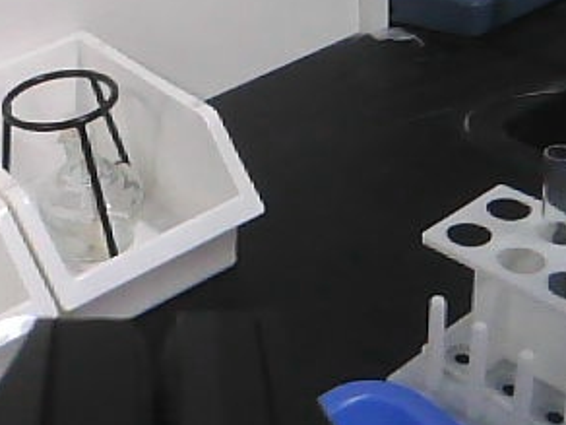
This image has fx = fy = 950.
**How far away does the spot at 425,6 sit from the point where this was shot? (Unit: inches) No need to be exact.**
approximately 37 in

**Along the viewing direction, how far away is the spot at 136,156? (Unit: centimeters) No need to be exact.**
approximately 73 cm

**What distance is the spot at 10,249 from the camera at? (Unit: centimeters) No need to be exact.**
approximately 55 cm

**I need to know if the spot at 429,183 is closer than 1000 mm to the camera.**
yes

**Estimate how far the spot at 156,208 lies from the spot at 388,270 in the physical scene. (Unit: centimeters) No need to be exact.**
approximately 18 cm

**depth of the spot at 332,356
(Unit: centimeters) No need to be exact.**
approximately 61 cm

